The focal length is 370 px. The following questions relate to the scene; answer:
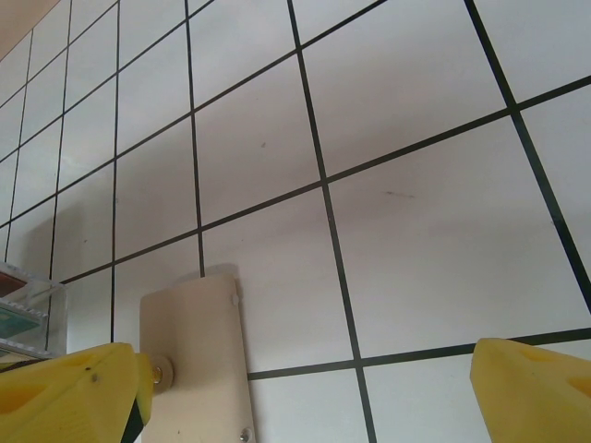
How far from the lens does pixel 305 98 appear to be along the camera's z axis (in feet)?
0.762

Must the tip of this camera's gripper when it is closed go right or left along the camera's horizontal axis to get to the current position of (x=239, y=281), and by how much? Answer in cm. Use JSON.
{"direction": "left", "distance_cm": 3.7}

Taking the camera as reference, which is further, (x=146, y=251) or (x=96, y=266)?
(x=96, y=266)

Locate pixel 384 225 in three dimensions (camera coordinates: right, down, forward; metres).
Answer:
(0.046, 0.000, 0.187)

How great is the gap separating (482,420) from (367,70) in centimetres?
18.6

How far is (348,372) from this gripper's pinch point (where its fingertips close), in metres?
0.099

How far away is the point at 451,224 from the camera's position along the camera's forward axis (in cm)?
17.1

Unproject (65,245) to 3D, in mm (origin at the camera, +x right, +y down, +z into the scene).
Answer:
(-221, 19, 348)

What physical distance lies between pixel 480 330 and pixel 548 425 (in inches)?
3.76

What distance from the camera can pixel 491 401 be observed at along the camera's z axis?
8.5 centimetres

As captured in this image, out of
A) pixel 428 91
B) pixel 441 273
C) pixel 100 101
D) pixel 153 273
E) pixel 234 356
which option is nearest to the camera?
pixel 441 273

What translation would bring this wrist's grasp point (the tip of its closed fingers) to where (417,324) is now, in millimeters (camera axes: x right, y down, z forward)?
(55, 12, 76)

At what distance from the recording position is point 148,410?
0.170 metres

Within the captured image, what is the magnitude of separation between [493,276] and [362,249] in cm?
6.2

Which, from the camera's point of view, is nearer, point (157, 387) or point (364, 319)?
point (364, 319)

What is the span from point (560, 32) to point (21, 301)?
405mm

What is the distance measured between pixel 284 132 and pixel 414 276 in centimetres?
12.2

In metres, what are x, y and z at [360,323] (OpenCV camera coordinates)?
(0.033, 0.049, 0.183)

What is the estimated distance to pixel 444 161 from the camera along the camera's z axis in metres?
0.178

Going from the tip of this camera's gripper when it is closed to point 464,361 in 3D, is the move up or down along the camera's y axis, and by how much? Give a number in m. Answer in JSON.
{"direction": "down", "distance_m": 0.024}

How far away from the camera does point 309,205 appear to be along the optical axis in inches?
8.41

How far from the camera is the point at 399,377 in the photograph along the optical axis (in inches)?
6.62

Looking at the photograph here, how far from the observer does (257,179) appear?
0.783 feet

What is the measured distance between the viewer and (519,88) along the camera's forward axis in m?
0.167

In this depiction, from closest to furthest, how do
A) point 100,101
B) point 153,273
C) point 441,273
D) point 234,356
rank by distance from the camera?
point 441,273
point 234,356
point 153,273
point 100,101

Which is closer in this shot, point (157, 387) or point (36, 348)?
point (157, 387)

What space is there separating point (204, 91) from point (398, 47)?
0.153 meters
